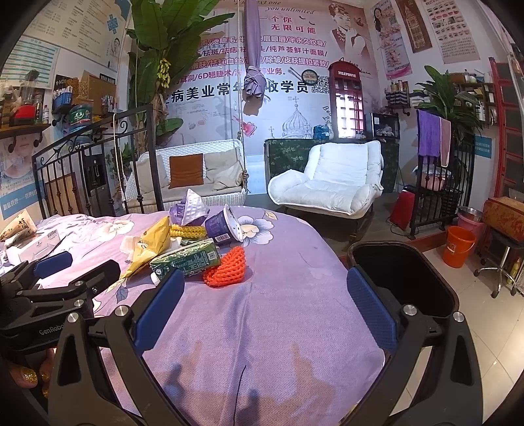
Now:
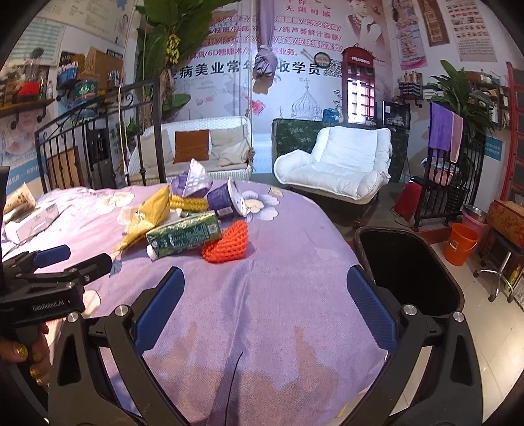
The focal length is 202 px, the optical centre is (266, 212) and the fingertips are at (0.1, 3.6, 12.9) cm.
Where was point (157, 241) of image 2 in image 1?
[160, 269]
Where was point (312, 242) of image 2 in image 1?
[305, 262]
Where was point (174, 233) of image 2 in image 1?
[177, 261]
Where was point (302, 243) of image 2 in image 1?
[296, 264]
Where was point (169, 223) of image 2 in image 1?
[171, 252]
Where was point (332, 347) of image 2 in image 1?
[327, 356]
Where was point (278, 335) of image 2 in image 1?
[277, 349]
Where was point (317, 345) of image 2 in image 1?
[313, 356]
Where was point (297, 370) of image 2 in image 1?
[296, 379]
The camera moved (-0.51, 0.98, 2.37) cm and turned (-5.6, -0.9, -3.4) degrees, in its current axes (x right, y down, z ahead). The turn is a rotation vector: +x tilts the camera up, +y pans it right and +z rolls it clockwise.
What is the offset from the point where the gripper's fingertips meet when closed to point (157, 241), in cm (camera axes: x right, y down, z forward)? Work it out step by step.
Match in image 1: (160, 269)
Lens distortion: too large to triangulate
Depth ~ 28.9 cm
Right of the camera ~ -17.5 cm
Down from the camera ~ 4.7 cm
From the fingertips = (right, down, depth) - fingertips = (-17.5, 4.7, 28.9) - (0.1, 3.6, 12.9) = (-17.6, 1.1, 16.0) cm
Between the fingers? no
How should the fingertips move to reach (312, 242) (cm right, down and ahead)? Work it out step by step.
Match in image 1: (305, 262)
Lens distortion: small
With the camera's turn undone = (305, 262) rotated by (5.6, 0.9, 3.4) degrees = (305, 244)
Disparity in x = 305 - 312 = -7 px, too small to triangulate
Depth ~ 33.5 cm
Right of the camera ~ 7.8 cm
Down from the camera ~ 5.1 cm
From the fingertips = (right, down, depth) - fingertips = (7.8, 5.1, 33.5) - (0.1, 3.6, 12.9) = (7.7, 1.5, 20.6) cm
Between the fingers? no
